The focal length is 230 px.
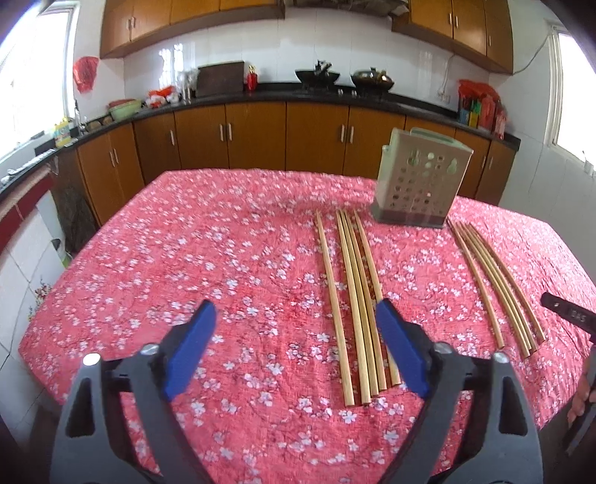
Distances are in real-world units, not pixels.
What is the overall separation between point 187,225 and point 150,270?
3.75 inches

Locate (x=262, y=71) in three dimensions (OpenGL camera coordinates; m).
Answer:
(-0.286, 1.399, -1.469)

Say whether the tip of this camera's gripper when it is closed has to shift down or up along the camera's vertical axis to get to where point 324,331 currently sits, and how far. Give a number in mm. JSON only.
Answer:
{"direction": "down", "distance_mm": 43}

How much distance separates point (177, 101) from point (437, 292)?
2175mm

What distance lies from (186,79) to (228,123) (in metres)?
0.798

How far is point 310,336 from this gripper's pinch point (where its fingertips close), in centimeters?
7.4

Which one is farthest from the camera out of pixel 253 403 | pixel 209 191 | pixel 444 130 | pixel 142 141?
pixel 142 141

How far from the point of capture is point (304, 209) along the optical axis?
0.354 m

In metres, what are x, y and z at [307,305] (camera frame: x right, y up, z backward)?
(0.010, -0.060, -0.214)

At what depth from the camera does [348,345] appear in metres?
0.181

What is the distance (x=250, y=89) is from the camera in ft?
4.949

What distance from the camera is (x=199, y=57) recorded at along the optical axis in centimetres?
135.1

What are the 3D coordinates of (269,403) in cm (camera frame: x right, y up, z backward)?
(-2.0, -11.8, -13.7)

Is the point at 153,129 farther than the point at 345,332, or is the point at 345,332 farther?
the point at 153,129

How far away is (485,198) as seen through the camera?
1.456 metres

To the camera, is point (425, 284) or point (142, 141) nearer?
point (425, 284)

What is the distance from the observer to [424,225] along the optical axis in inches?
12.97

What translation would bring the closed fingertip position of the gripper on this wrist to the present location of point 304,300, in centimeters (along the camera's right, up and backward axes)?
(0.7, -2.1, -8.7)

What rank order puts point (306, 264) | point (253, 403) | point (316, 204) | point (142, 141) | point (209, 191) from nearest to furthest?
point (253, 403) < point (306, 264) < point (316, 204) < point (209, 191) < point (142, 141)

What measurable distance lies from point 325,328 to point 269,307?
56 mm

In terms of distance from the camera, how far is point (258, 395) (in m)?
0.143

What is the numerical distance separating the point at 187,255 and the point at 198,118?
1.363 metres

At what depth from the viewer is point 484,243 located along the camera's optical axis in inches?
12.02

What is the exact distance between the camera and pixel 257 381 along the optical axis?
0.498 ft

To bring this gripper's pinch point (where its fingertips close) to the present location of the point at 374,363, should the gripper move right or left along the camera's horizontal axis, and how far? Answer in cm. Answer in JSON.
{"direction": "right", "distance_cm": 6.3}

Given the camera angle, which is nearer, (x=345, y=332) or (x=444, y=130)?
(x=345, y=332)

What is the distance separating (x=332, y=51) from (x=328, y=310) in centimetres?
197.3
